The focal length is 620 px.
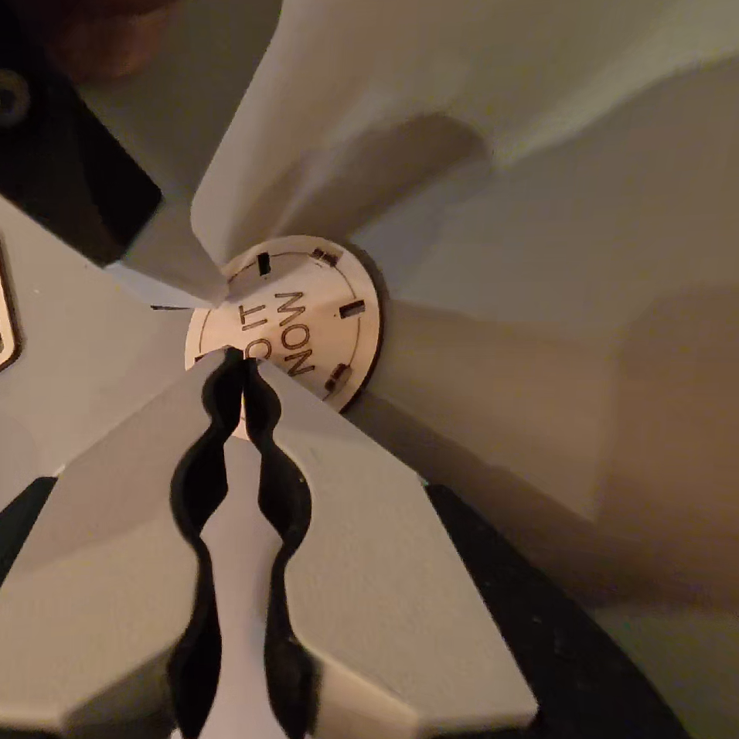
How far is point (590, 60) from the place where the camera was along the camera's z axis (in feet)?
0.497

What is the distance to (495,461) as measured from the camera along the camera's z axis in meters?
0.131

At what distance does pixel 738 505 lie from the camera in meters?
0.117

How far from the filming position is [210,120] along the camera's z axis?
109 millimetres

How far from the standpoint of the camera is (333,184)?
0.539 ft

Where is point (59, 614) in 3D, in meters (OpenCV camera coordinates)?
(-0.037, 0.030, 0.067)

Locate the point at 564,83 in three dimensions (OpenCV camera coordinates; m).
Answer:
(0.039, -0.060, 0.152)

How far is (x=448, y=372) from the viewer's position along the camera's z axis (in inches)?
5.51

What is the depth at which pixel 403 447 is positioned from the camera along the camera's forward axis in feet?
0.453

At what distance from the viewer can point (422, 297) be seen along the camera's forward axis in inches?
5.79

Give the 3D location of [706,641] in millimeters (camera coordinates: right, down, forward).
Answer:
(55, 47, 112)

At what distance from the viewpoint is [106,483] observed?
89 millimetres
